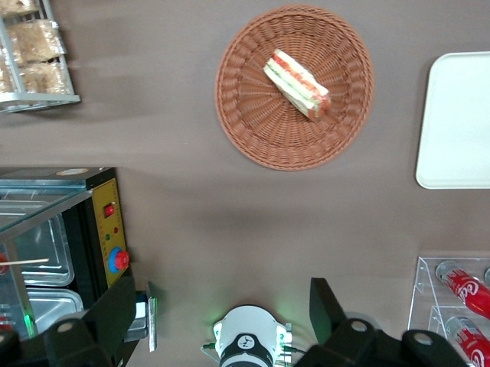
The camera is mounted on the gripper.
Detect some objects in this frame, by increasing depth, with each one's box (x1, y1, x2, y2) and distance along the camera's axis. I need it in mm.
1. gray metal rack: [0, 0, 80, 112]; 485 mm
2. wrapped sandwich: [263, 49, 331, 122]; 508 mm
3. packaged bread: [8, 19, 66, 64]; 556 mm
4. red soda bottle: [436, 260, 490, 320]; 571 mm
5. packaged bread: [21, 62, 70, 94]; 576 mm
6. red soda bottle: [446, 317, 490, 367]; 578 mm
7. white rectangular tray: [416, 52, 490, 189]; 610 mm
8. round wicker basket: [215, 5, 374, 171]; 612 mm
9. clear plastic bottle organizer: [408, 258, 490, 365]; 709 mm

